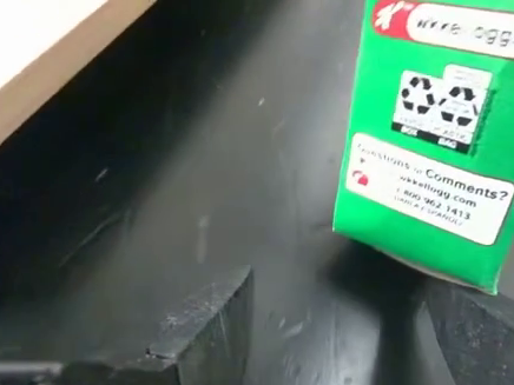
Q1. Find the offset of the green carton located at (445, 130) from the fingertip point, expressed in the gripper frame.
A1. Right: 19 mm, up: 45 mm, back: 15 mm.

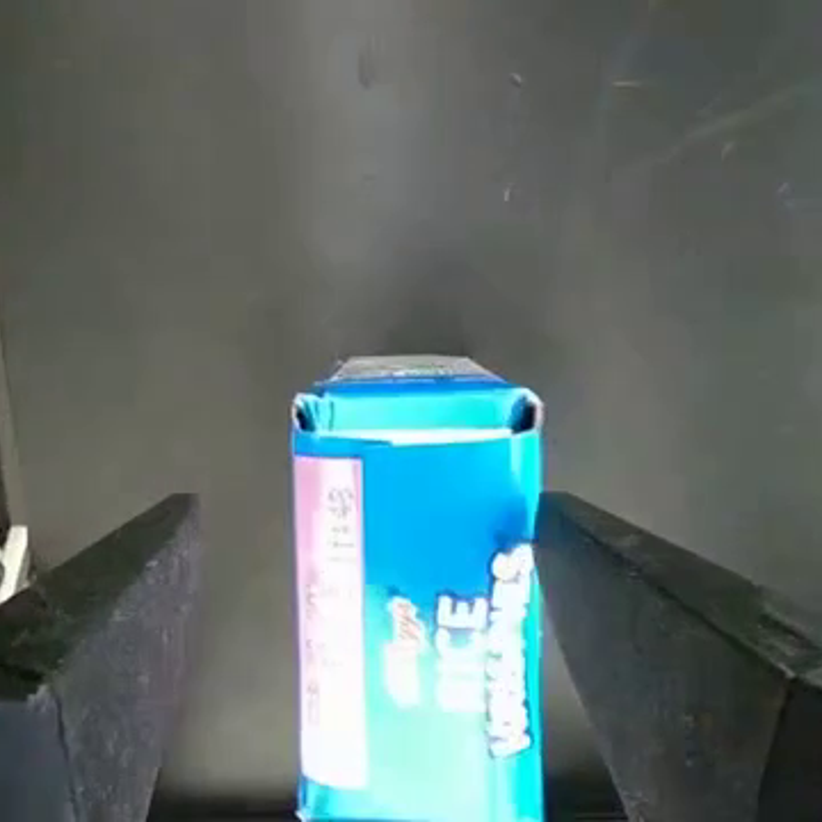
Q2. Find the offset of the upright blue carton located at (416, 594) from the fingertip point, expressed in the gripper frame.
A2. Right: 5 mm, down: 11 mm, forward: 1 mm.

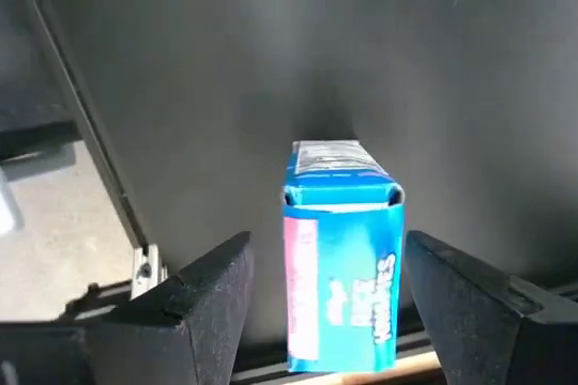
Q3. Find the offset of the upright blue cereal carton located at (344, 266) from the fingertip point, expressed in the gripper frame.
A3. Right: 2 mm, down: 8 mm, forward: 3 mm.

